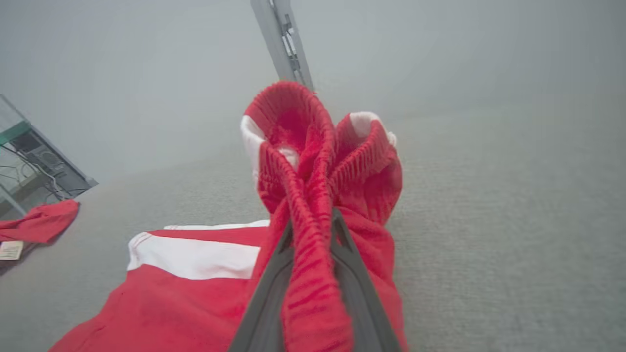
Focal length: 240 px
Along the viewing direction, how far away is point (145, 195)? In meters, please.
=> 0.369m
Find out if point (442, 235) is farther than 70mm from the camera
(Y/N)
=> Y
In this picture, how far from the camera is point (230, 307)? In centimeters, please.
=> 15.6cm
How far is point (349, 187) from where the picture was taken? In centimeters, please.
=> 11.4cm
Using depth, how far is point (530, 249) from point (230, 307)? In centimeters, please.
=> 19.1cm
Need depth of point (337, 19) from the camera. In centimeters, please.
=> 47.5cm
